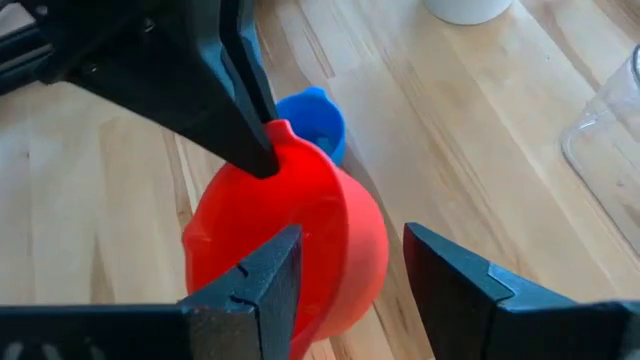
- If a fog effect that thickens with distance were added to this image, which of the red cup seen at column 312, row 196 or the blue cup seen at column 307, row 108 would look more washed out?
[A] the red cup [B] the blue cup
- [B]
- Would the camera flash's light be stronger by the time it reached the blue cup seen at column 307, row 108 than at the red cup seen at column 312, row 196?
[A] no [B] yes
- [A]
